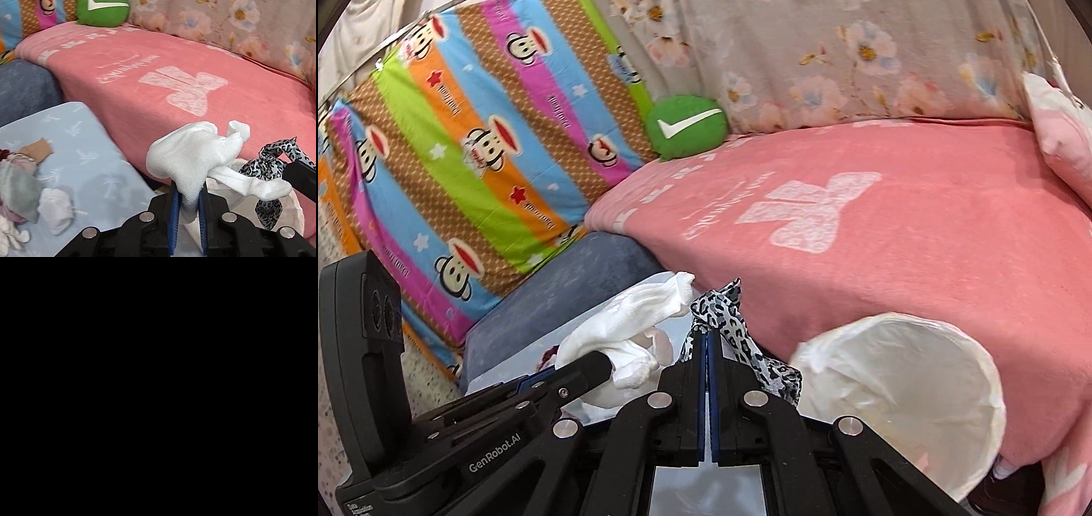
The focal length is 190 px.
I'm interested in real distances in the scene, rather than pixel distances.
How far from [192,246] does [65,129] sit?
36.7cm

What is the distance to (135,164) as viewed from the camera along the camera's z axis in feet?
1.87

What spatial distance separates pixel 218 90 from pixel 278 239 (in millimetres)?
549

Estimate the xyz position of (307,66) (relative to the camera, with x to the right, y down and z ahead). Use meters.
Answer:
(0.737, -0.327, 0.692)

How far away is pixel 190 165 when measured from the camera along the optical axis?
108 mm

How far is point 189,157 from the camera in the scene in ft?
0.37

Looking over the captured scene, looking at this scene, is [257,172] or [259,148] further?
[259,148]

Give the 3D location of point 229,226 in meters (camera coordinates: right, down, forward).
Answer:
(0.028, 0.041, 0.066)

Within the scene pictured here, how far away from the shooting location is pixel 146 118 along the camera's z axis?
18.53 inches

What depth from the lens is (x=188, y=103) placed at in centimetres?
47.4

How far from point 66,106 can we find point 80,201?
0.29 meters

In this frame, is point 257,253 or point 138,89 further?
point 138,89

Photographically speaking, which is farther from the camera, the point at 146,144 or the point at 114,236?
the point at 146,144

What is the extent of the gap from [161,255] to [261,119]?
50.6 cm

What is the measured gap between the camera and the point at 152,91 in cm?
48.6

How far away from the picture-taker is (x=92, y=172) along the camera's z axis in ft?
1.11

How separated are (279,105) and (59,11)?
4.022 ft

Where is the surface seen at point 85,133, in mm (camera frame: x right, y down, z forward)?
(-170, 10, 416)

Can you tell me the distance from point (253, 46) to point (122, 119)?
757 millimetres

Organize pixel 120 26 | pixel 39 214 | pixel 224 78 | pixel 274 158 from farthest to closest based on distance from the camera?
pixel 120 26, pixel 224 78, pixel 39 214, pixel 274 158

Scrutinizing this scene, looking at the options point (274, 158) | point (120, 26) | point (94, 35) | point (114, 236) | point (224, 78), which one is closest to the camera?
point (114, 236)

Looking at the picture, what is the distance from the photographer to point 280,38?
0.69m

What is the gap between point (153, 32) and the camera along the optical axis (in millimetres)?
1009
